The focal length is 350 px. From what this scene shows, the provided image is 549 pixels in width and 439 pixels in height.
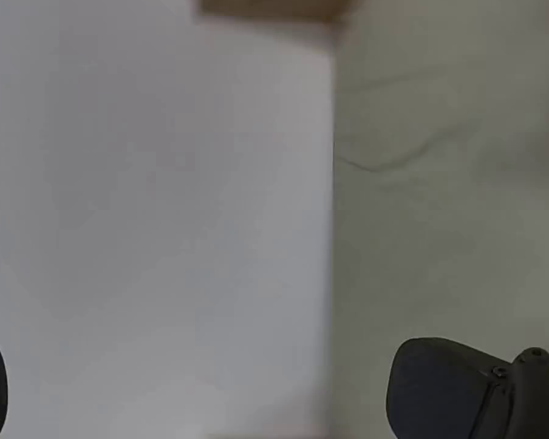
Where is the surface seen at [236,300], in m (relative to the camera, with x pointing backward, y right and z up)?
(-1.129, -0.119, -0.272)

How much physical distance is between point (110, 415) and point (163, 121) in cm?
112.6

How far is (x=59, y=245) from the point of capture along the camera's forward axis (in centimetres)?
104.9

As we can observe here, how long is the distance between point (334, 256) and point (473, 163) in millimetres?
743

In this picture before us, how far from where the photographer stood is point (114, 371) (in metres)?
1.09

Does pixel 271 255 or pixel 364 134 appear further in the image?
pixel 271 255

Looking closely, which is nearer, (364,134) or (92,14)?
(364,134)

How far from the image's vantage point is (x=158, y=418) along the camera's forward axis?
1.11 m

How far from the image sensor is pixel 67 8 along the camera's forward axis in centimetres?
98.7

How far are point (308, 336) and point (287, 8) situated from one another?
3.659 feet

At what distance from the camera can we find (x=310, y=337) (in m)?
1.16

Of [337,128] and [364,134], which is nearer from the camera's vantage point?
[364,134]

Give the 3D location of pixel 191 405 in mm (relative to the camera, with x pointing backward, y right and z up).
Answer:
(-1124, -264, -686)

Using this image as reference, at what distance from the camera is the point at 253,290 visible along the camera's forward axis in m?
1.13

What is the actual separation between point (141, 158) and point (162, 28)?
19.22 inches

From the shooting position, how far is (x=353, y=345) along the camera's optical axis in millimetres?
989

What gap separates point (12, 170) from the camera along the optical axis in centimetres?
101.1

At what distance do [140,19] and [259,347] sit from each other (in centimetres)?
124.8

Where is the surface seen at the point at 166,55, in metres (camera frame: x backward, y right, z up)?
(-1.061, -0.363, 0.571)

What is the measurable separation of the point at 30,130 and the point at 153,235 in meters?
0.62

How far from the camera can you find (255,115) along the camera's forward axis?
1111 millimetres
